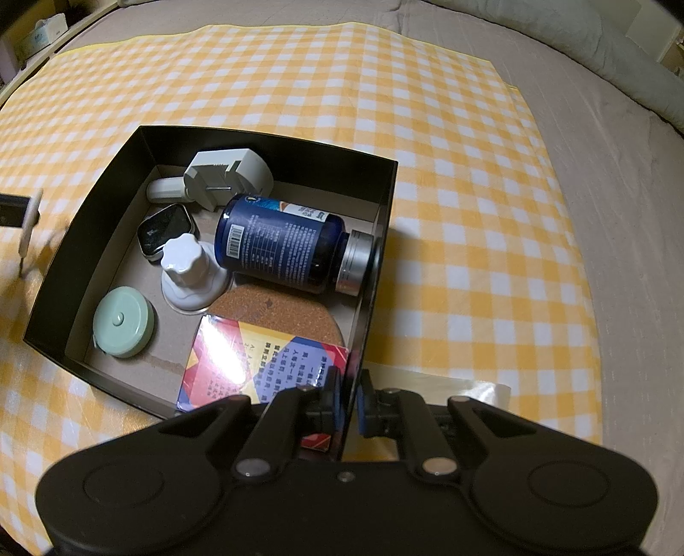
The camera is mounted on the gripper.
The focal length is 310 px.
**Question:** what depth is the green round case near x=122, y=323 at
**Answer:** about 193 millimeters

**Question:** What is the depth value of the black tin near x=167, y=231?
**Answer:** about 229 millimeters

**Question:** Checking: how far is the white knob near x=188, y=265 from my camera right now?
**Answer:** about 185 millimeters

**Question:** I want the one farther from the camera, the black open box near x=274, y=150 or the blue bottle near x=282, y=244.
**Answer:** the black open box

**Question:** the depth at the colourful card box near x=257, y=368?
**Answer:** about 164 millimeters

